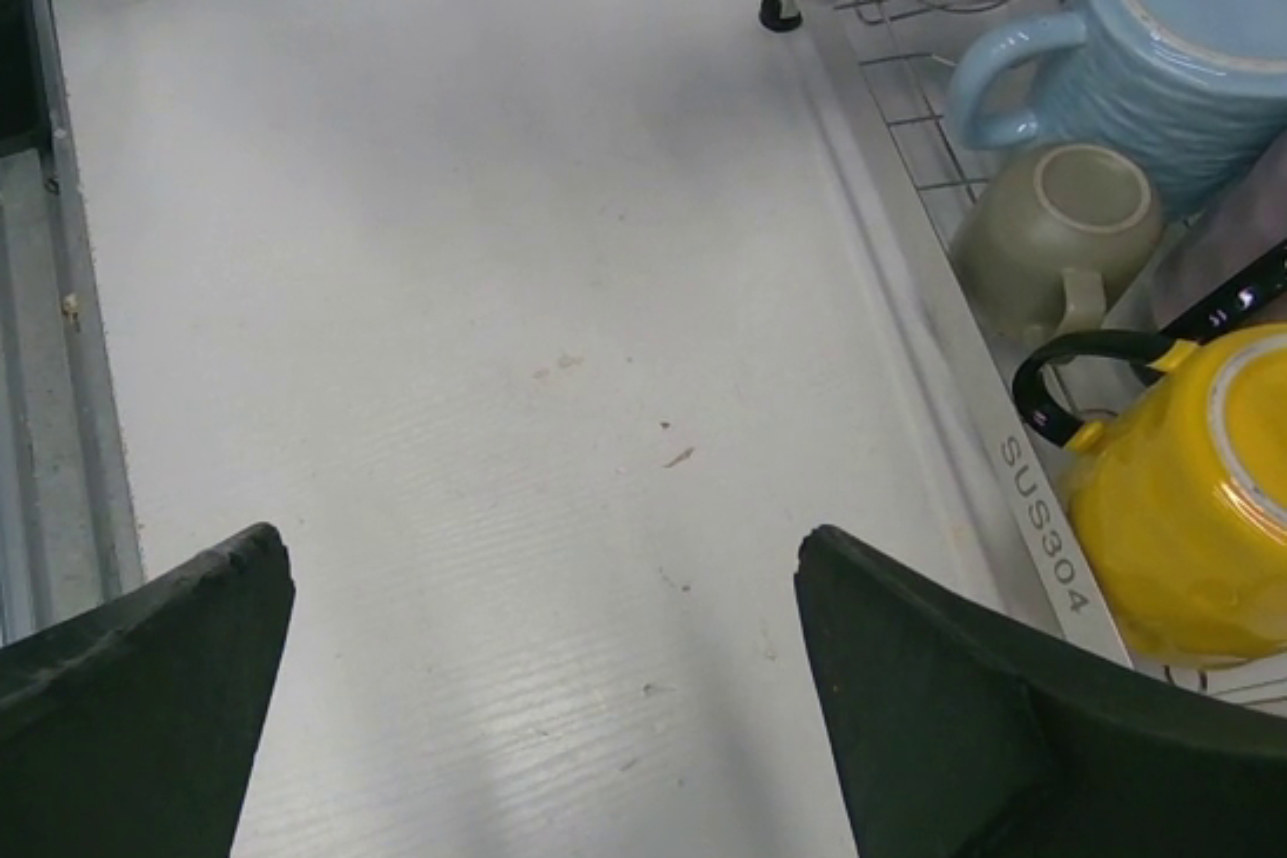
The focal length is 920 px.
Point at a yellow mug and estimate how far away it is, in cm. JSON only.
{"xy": [1205, 504], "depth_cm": 24.7}
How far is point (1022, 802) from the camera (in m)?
0.08
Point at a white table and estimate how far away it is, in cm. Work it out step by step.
Position in the image: (506, 339)
Edges: (132, 489), (976, 352)
Size in the image = √((976 − 132)² + (489 − 352)²) = 855 px
Actual size ≈ 35.4 cm
Depth = focal length × actual size / size in the image = 920 × 35.4 / 855 = 38.1 cm
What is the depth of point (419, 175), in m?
0.46
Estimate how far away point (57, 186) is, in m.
0.47
